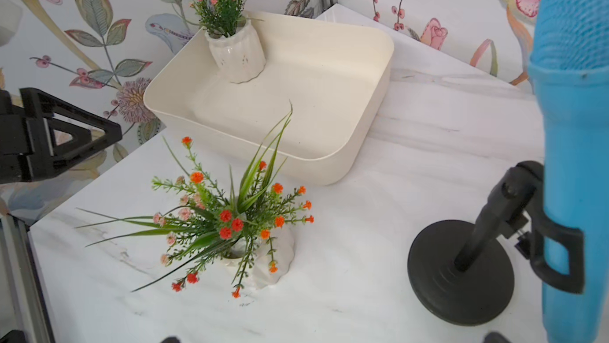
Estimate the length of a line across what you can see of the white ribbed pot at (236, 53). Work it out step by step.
True size ≈ 8.6 cm
Opposite edges: (216, 63), (261, 45)
Size in pixels = √((261 - 216)² + (63 - 45)²) = 48 px
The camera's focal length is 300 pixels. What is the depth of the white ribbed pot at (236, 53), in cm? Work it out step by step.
Distance = focal length × true size / size in pixels = 300 × 8.6 / 48 = 53.8 cm
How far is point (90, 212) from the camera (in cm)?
47.6
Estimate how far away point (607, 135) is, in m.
0.12
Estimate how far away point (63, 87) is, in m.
0.46
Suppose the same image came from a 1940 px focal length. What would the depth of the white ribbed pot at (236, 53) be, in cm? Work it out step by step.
Distance = focal length × true size / size in pixels = 1940 × 8.6 / 48 = 347.6 cm
